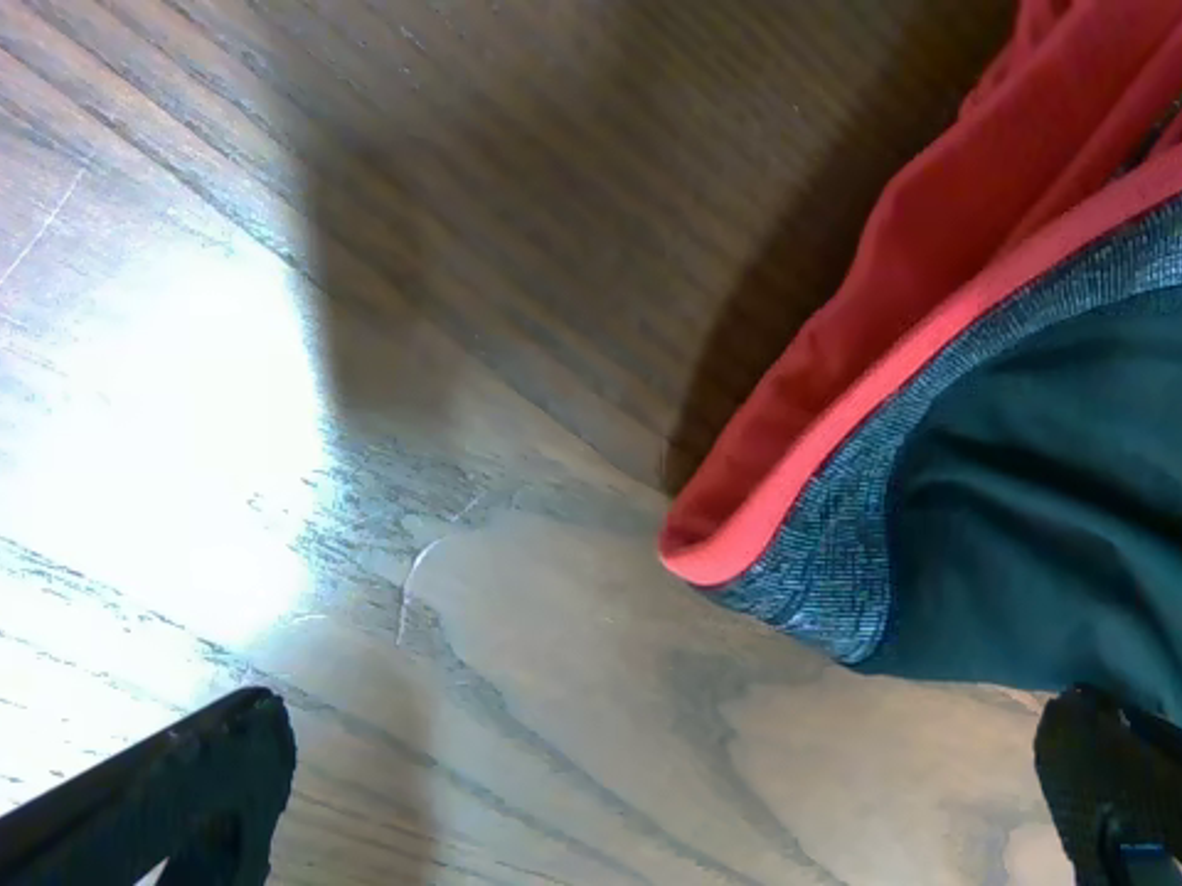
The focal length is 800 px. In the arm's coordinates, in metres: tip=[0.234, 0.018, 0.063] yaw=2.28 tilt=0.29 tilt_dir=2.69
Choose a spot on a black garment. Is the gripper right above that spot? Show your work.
Black garment: pixel (1168, 495)
Going straight down, the gripper lands at: (564, 483)
Gap right in the picture ≈ 0.138 m
Gap up in the picture ≈ -0.009 m
Picture right, in the arm's axes = (cos(yaw), sin(yaw)) = (cos(2.28), sin(2.28)) = (-0.651, 0.759)
Picture up, in the arm's axes = (-sin(yaw), cos(yaw)) = (-0.759, -0.651)
Move = gap right × picture right + gap up × picture up = 0.138 × (-0.651, 0.759) + (-0.009) × (-0.759, -0.651) = (-0.083, 0.111) m
Target = tip + move = (0.234, 0.018) + (-0.083, 0.111) = (0.151, 0.129) m
Distance to move = √((-0.083)² + 0.111²) = 0.139 m
Lined up (within 0.02 m)? 0.139 ≥ 0.02, so no
